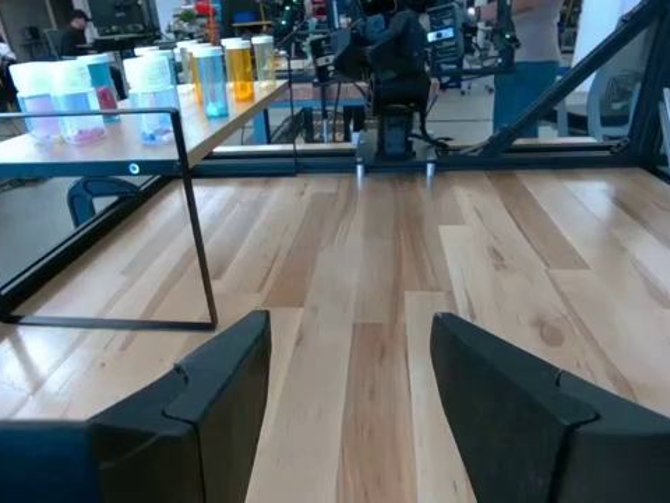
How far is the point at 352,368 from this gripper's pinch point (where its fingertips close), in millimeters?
226

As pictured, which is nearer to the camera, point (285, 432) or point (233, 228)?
point (285, 432)

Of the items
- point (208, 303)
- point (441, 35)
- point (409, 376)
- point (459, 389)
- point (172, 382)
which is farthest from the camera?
point (441, 35)

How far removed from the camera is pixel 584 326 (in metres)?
0.359

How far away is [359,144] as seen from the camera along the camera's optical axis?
0.773 meters

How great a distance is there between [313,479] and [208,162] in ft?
1.989

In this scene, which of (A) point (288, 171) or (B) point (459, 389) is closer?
(B) point (459, 389)

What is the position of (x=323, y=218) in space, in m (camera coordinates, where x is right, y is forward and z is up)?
(-0.015, 0.569, 0.041)

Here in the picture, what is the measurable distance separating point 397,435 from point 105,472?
0.856 ft

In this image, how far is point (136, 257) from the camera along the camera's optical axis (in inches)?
19.49

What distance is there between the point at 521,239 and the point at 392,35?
1.031ft

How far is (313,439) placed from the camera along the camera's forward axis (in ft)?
0.892

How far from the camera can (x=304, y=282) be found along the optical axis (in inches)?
17.12

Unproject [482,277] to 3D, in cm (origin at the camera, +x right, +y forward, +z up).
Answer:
(13.8, 43.0, -2.4)

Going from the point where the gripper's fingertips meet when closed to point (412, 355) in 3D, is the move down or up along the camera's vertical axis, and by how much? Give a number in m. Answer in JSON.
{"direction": "down", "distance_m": 0.057}

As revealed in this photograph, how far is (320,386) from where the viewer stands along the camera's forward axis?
12.26 inches

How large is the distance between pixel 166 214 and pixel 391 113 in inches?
14.14

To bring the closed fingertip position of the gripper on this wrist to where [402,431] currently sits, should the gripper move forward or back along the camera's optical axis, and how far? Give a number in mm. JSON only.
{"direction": "forward", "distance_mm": 166}

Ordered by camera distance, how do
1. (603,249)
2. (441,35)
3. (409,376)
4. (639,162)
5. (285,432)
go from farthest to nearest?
(639,162)
(441,35)
(603,249)
(409,376)
(285,432)

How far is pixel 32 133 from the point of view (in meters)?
0.363

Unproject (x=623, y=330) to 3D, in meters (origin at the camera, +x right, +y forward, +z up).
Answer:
(0.221, 0.352, -0.061)

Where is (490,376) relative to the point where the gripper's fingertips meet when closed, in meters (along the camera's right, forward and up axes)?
(0.021, -0.031, -0.001)

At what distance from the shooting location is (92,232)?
535 millimetres

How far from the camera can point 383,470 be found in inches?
9.93

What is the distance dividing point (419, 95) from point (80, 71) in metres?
0.465

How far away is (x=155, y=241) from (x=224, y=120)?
0.195 meters
